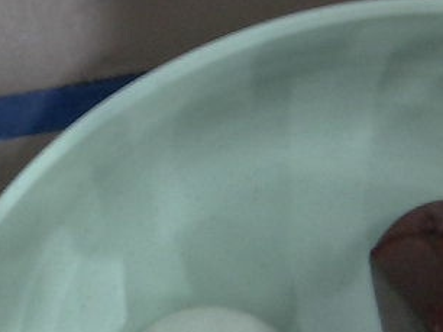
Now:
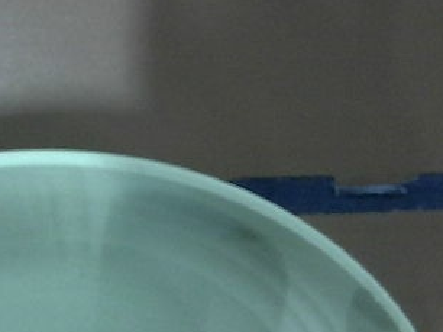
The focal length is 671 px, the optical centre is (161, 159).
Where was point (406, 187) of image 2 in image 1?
out of view
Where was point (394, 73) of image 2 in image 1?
out of view
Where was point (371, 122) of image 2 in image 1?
out of view
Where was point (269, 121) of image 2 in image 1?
out of view
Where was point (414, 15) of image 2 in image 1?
out of view
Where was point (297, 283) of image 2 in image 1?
out of view
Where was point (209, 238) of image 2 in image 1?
out of view
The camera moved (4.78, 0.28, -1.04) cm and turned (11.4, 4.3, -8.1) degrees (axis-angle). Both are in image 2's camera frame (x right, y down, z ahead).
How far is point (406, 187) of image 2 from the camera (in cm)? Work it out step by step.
Same point in image 1: out of view, so can't triangulate
Estimated depth: about 17.1 cm
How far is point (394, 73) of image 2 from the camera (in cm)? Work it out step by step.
Same point in image 1: out of view, so can't triangulate
Estimated depth: about 16.4 cm
